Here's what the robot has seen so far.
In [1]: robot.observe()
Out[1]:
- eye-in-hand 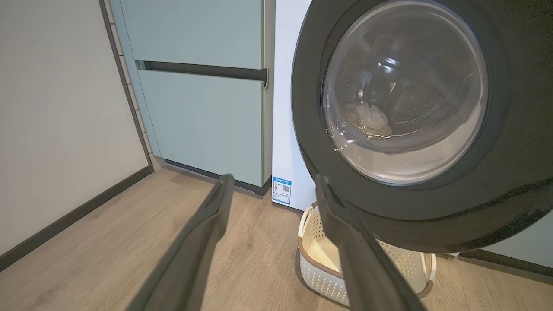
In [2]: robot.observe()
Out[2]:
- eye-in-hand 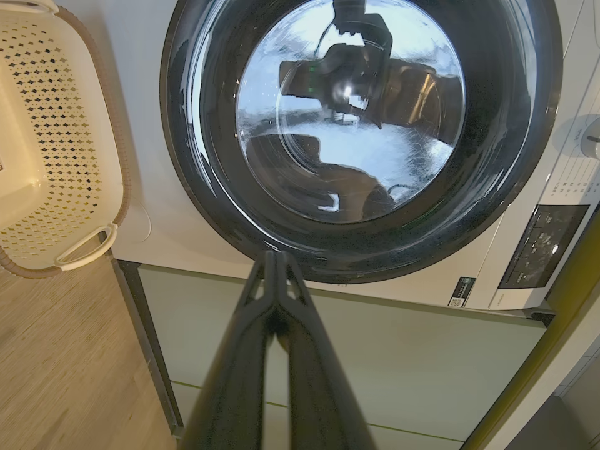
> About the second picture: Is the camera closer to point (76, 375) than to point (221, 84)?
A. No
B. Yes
A.
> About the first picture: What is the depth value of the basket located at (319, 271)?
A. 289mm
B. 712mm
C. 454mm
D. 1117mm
C.
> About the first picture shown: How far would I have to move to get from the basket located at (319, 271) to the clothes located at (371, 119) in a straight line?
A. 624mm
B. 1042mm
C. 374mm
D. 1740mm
C.
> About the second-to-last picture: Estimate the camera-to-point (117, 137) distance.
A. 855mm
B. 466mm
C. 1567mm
A.
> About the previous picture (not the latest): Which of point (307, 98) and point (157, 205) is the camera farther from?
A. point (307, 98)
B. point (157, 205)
B.
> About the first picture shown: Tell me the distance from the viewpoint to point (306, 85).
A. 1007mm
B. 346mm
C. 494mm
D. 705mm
C.
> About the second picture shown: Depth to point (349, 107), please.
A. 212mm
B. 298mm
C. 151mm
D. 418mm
D.
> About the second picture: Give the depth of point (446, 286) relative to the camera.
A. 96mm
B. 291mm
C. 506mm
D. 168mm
C.
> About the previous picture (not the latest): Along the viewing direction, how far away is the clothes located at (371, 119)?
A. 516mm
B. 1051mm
A.
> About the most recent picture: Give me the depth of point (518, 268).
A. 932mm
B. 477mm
B.
